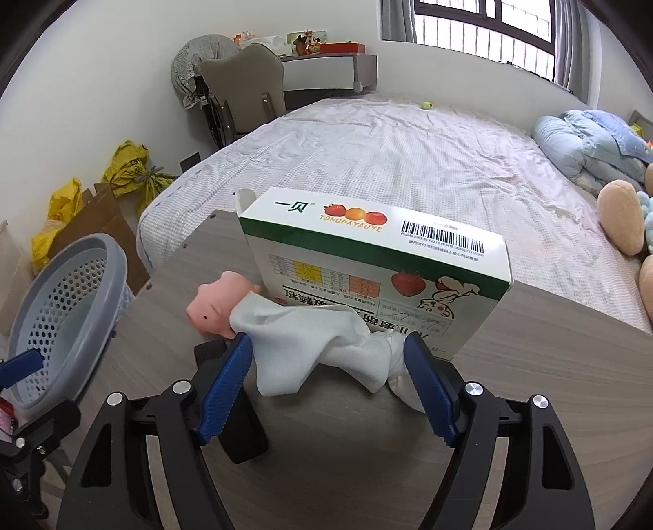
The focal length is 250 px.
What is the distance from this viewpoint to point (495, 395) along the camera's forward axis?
11.9 cm

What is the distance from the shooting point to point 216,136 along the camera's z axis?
121.8cm

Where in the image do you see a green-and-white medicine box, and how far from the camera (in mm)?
(367,261), 103 mm

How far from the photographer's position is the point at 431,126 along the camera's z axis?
2.404ft

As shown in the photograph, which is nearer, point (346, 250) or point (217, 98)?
point (346, 250)

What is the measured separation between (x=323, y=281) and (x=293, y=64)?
4.520 ft

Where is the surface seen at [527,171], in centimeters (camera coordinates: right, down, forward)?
(62.7, -33.6, 54.4)

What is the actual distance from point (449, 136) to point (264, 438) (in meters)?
0.913

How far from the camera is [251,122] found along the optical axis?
1.050 meters

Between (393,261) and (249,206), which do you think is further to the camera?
(249,206)

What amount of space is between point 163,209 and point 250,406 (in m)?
0.515

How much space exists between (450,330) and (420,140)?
70.8 cm

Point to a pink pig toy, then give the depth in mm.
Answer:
(212, 310), 138 mm

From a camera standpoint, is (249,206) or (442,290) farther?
(249,206)

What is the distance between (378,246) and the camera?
95mm

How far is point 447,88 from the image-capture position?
3.386ft

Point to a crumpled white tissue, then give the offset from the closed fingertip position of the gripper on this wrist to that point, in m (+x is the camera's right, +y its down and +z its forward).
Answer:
[327, 347], offset (-0.001, -0.005, -0.017)

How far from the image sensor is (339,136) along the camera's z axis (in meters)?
0.644

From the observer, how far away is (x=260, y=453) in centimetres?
10.0

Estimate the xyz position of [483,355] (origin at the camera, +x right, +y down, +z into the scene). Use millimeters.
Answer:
(103, 51, 137)
